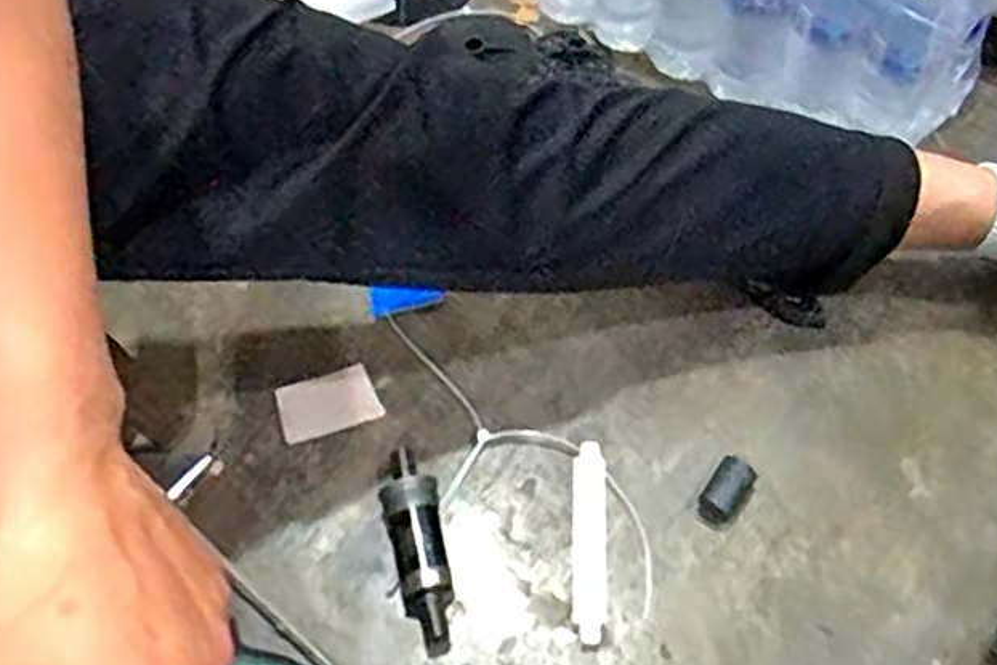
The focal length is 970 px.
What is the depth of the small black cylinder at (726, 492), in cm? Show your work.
Edges: (746, 462), (706, 525)
True span ≈ 4.9 cm
Apparent span = sqrt((746 - 706)^2 + (525 - 462)^2) = 75 px
Depth = focal length * true span / apparent span = 970 * 4.9 / 75 = 63.4 cm
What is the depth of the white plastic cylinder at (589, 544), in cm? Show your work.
Edges: (588, 441), (590, 648)
True span ≈ 13.0 cm
Apparent span = sqrt((590 - 588)^2 + (648 - 441)^2) = 207 px
Depth = focal length * true span / apparent span = 970 * 13.0 / 207 = 60.9 cm
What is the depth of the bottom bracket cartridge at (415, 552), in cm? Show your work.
Edges: (401, 447), (433, 658)
True span ≈ 13.2 cm
Apparent span = sqrt((433 - 401)^2 + (658 - 447)^2) = 213 px
Depth = focal length * true span / apparent span = 970 * 13.2 / 213 = 60.1 cm
